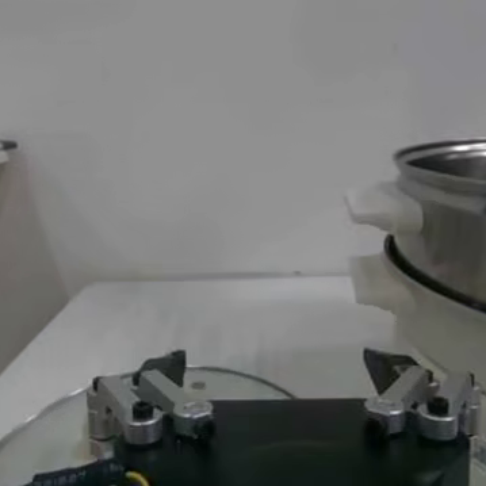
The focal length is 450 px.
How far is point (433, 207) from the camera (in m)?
0.28
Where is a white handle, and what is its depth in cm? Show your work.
Location: (382, 207)
Opposite edges: (347, 207), (418, 207)
Apparent size = 418 - 347 = 71 px
Real size ~ 4.8 cm
Depth = focal length * real size / apparent size = 450 * 4.8 / 71 = 30.4 cm
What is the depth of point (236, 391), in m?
0.44
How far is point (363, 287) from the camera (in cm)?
33.2
